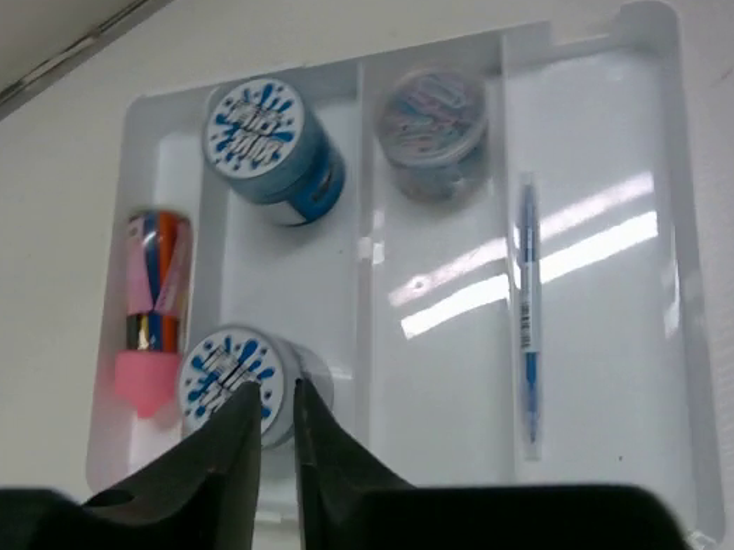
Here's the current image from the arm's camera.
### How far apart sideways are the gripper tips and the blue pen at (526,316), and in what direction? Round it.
5 inches right

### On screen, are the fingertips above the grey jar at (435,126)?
no

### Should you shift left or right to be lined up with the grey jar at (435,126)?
right

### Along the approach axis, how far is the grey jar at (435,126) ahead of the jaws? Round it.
about 7 inches

